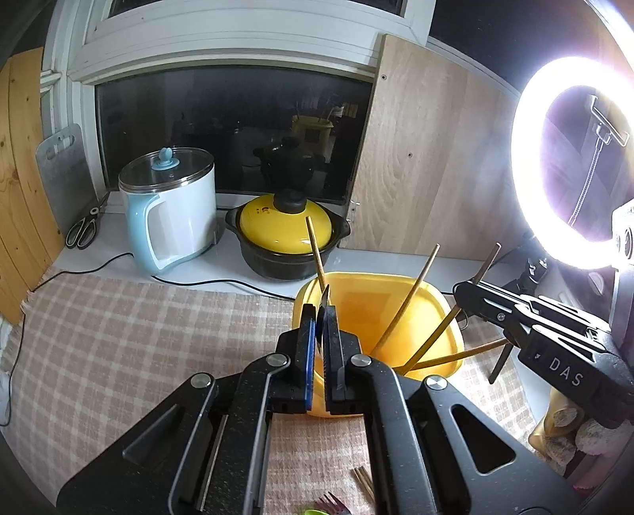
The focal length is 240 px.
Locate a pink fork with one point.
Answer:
(329,502)

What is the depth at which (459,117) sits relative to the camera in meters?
0.344

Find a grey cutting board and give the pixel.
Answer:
(65, 174)

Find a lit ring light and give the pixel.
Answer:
[570,159]

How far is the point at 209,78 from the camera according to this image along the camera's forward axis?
344 mm

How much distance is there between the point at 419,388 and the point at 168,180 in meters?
0.349

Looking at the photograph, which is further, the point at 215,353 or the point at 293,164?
the point at 293,164

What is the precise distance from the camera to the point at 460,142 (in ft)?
1.220

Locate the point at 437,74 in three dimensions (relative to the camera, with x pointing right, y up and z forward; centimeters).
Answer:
(20.4, 30.1, 30.0)

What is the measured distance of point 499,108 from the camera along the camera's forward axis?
32.8cm

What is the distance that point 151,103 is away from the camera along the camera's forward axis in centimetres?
35.0

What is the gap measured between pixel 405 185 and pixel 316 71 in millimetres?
269

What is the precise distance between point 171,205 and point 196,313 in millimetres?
155

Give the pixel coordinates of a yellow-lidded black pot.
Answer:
(287, 234)

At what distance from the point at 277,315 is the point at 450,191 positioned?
0.396 metres

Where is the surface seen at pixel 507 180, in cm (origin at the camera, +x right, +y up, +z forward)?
(43.7, 16.2, 42.1)

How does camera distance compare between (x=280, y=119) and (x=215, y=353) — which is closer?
(x=215, y=353)

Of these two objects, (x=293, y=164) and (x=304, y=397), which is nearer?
(x=304, y=397)

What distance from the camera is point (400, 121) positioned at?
350 millimetres

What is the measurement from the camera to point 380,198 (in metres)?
0.427

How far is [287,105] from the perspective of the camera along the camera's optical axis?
40.6 centimetres
